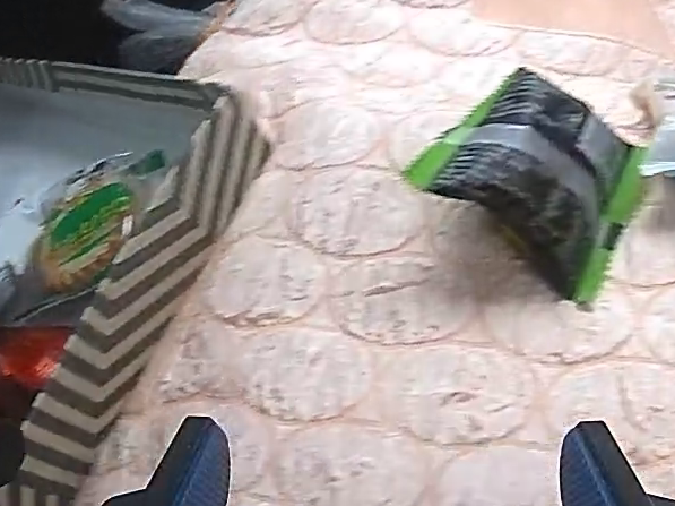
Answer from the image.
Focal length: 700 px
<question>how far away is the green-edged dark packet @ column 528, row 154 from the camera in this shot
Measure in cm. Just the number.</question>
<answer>19.1</answer>
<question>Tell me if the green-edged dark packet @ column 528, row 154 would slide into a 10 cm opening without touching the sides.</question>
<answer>yes</answer>
